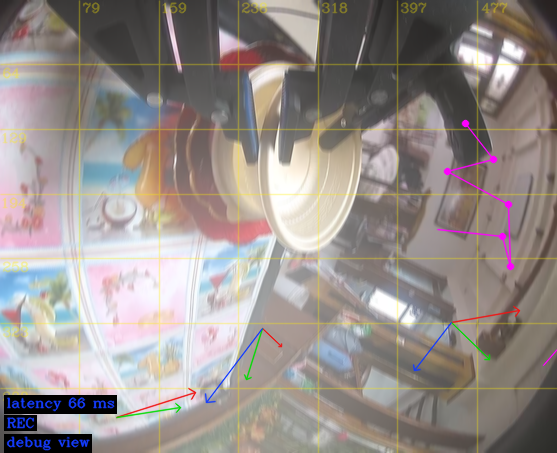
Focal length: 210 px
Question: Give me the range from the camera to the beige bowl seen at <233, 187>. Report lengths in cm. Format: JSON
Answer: {"answer_cm": 16.2}

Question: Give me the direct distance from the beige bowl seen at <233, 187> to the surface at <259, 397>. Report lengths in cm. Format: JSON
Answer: {"answer_cm": 144.2}

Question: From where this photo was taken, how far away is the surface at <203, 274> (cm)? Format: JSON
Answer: {"answer_cm": 26.2}

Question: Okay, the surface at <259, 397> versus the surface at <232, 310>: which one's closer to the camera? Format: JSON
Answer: {"answer": "surface at <232, 310>"}

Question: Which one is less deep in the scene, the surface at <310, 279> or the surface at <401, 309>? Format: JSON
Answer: {"answer": "surface at <310, 279>"}

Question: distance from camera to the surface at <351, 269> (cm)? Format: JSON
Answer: {"answer_cm": 349.7}

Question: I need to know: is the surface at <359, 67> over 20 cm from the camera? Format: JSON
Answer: {"answer": false}

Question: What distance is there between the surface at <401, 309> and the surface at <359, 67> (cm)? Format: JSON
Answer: {"answer_cm": 483.5}

